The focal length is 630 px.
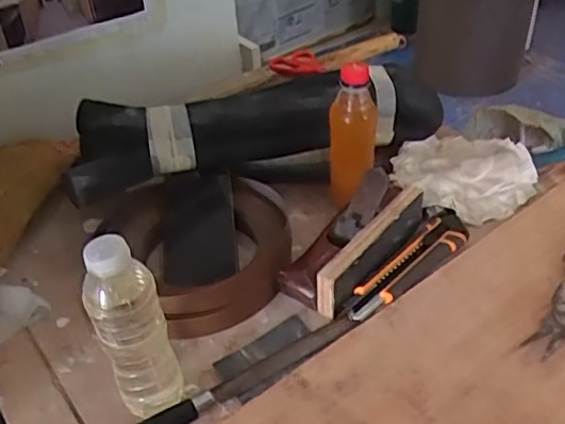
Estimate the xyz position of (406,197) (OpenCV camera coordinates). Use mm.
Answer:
(136, -16, 686)

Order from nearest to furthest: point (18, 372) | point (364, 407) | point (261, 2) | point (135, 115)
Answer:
point (364, 407), point (18, 372), point (135, 115), point (261, 2)

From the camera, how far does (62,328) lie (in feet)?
2.172

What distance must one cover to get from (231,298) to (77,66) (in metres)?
0.558

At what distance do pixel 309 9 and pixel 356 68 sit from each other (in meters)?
2.284

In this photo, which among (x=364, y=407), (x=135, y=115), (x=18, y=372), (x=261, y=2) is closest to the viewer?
(x=364, y=407)

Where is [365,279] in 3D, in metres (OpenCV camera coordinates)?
(0.086, 0.070, 0.649)

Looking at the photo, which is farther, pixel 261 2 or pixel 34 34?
pixel 261 2

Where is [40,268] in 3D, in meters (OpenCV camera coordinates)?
(-0.280, 0.066, 0.737)

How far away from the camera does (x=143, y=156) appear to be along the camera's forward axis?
2.446 ft

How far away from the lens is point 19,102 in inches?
38.46

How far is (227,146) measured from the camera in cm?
75.8

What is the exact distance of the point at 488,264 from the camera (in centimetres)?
67.0

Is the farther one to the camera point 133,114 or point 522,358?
point 133,114

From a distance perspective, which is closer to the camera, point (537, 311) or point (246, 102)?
point (537, 311)

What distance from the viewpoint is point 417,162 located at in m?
0.784

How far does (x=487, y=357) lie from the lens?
582mm

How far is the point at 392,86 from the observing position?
799 millimetres

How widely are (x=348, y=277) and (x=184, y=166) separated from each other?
0.852 ft

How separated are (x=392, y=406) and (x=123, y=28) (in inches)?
26.49

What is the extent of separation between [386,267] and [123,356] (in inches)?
11.33

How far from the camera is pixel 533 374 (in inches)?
22.19

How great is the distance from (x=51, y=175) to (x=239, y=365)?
35.8 centimetres
